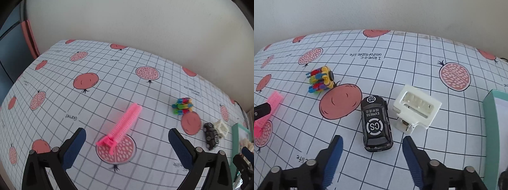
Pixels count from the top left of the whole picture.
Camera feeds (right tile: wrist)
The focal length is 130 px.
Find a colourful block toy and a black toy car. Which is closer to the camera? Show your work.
Colourful block toy: at (321, 80), depth ≈ 18.2 cm
Black toy car: at (376, 124), depth ≈ 12.8 cm
Depths: 12.8 < 18.2
Closer to the camera: black toy car
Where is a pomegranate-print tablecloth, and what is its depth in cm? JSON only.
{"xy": [411, 65], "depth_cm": 19.3}
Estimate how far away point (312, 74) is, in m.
0.180
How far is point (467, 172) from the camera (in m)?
0.059
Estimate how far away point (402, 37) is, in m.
0.239
